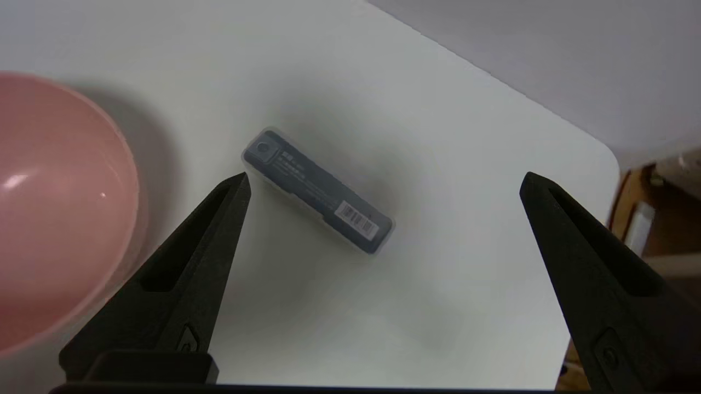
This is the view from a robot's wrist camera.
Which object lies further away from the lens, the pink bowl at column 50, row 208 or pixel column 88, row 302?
the pink bowl at column 50, row 208

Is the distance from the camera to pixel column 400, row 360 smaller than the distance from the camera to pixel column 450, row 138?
yep

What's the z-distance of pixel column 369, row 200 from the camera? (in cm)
29.6 cm

